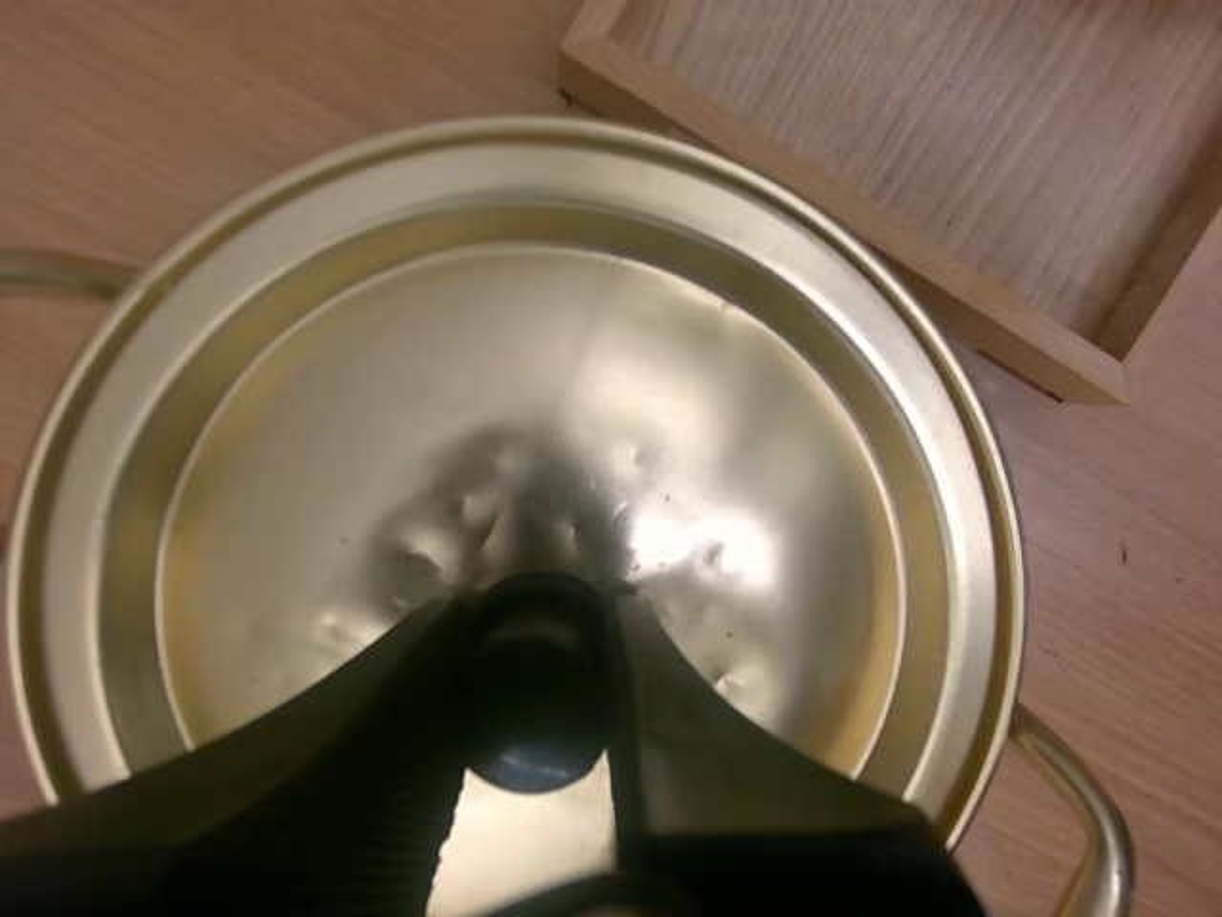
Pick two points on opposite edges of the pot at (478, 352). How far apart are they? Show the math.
True span ≈ 16.2 cm
Edges: (43, 430), (1019, 538)
Apparent span = √((1019 − 43)² + (538 − 430)²) = 982 px
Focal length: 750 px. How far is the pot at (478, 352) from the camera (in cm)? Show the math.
Depth = focal length × true span ÷ apparent span = 750 × 16.2 ÷ 982 = 12.4 cm
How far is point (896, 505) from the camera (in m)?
0.137
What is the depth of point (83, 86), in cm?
17.6
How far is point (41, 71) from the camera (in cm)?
17.5
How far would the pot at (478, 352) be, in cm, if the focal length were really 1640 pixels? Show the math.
Depth = focal length × true span ÷ apparent span = 1640 × 16.2 ÷ 982 = 27.1 cm
